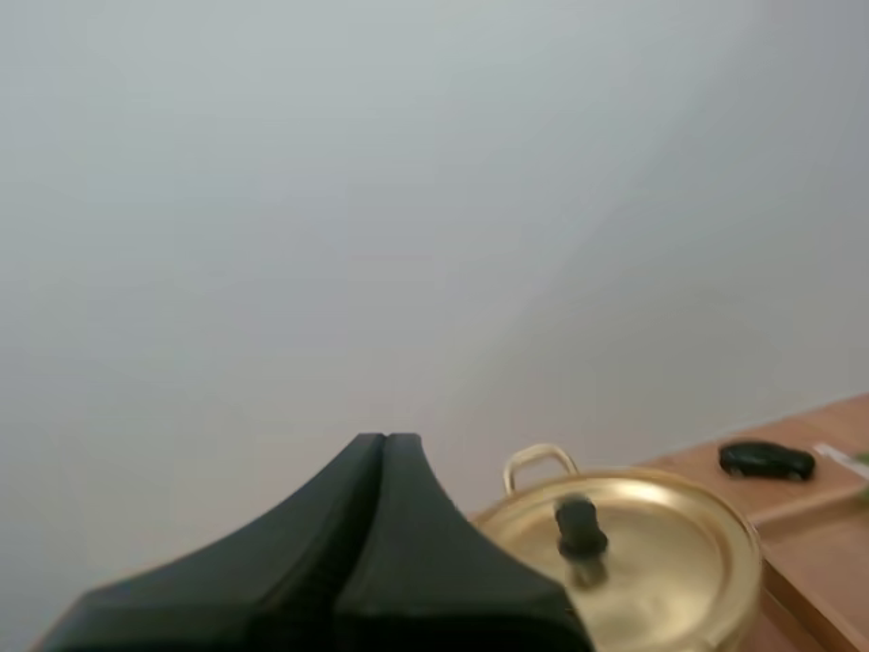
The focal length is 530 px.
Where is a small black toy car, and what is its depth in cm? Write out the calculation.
Location: (740, 458)
Edge pixels: (766, 476), (768, 443)
Span in pixels = √((768 - 766)² + (476 - 443)²) = 33 px
Real span ≈ 2.7 cm
Depth = focal length × real span / span in pixels = 530 × 2.7 / 33 = 43.4 cm
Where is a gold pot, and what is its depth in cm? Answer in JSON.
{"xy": [656, 560], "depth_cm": 27.2}
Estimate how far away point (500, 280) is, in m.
0.469
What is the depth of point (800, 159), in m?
0.462
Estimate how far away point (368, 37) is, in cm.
42.5
